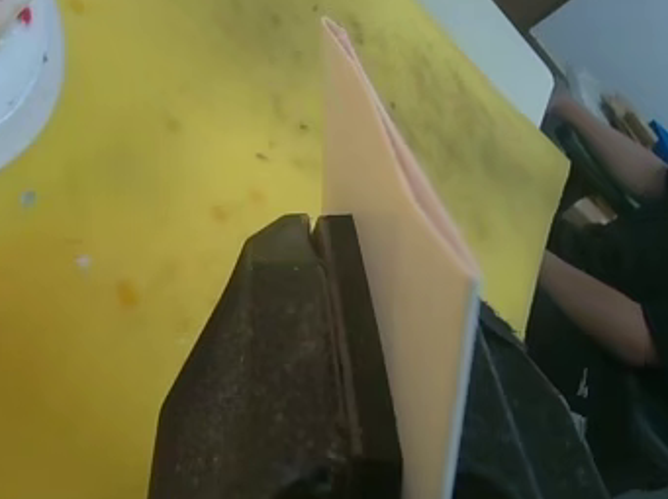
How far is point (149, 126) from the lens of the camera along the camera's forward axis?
199mm

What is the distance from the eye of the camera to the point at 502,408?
0.214ft

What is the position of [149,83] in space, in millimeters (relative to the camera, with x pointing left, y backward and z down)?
(51, -208, -47)

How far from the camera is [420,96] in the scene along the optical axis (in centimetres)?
35.1

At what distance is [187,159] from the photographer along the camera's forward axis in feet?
0.671

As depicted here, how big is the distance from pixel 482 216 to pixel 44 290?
227 millimetres

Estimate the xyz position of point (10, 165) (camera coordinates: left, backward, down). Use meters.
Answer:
(0.069, -0.159, -0.018)

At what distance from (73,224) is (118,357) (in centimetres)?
3.1

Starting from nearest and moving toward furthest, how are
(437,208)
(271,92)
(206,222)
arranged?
1. (437,208)
2. (206,222)
3. (271,92)

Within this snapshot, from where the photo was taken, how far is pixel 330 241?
7.7cm

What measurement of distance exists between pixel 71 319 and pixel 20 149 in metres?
0.036

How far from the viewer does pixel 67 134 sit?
176mm

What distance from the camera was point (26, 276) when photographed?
5.88 inches

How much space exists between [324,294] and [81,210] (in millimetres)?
113

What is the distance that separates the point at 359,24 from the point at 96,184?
20.0 centimetres

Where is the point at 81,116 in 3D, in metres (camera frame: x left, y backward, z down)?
(0.062, -0.182, -0.033)

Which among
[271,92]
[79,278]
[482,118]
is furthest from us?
[482,118]

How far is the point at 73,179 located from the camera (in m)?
0.171

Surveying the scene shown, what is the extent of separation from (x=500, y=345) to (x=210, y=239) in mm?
135

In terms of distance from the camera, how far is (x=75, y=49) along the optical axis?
0.191 meters

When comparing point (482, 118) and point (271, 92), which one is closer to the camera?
point (271, 92)

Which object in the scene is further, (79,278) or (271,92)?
(271,92)

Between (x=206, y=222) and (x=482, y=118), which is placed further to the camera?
(x=482, y=118)
